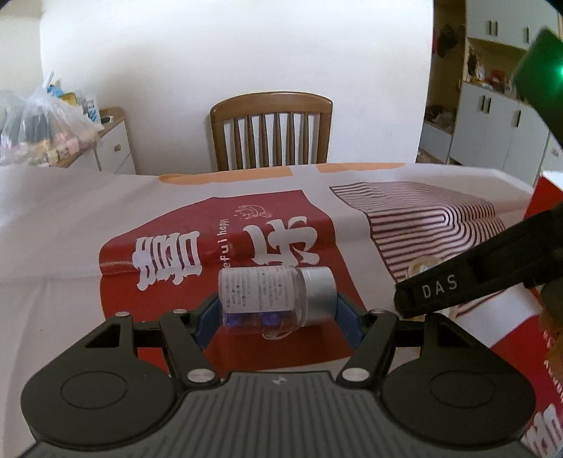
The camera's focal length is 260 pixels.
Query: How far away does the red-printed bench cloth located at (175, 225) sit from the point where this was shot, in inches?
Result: Approximately 9.7 inches.
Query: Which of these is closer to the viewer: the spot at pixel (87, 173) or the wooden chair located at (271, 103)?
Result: The spot at pixel (87, 173) is closest.
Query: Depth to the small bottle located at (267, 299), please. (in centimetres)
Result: 13.5 centimetres from the camera.
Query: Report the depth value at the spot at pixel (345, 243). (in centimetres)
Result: Somewhere near 23.3 centimetres.
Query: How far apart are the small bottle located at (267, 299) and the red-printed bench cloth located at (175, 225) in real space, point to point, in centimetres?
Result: Estimated: 15.3 centimetres.
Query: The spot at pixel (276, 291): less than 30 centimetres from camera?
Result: yes
